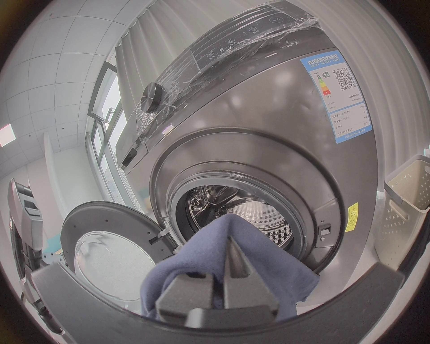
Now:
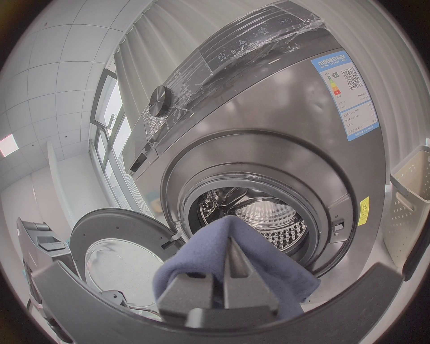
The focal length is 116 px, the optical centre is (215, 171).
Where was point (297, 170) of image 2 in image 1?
[281, 171]
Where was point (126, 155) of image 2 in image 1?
[121, 149]
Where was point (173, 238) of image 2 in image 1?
[160, 233]
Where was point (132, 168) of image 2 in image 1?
[123, 163]
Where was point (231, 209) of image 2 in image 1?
[222, 208]
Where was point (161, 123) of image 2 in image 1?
[151, 119]
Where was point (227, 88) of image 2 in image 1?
[214, 86]
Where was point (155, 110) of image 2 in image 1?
[146, 106]
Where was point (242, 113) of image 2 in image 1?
[227, 111]
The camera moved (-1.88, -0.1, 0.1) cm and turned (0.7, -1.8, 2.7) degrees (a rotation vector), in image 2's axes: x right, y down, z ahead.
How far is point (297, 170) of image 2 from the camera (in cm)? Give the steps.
In image 1: (281, 171)
Lens distortion: too large to triangulate
Estimated depth: about 14.3 cm
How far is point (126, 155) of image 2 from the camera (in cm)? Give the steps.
In image 1: (121, 149)
Lens distortion: too large to triangulate
Estimated depth: about 31.9 cm
